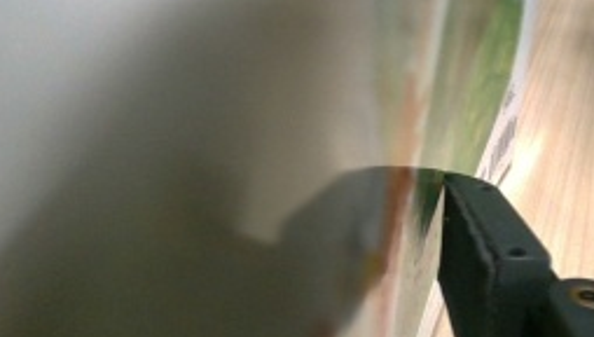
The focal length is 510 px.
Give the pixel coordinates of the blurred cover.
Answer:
[143, 139]

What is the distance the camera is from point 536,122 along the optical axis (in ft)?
0.74

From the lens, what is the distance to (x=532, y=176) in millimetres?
203

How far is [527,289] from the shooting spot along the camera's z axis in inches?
2.45

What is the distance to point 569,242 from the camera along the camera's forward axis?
0.18 meters

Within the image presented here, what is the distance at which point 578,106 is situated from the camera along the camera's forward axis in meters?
0.24
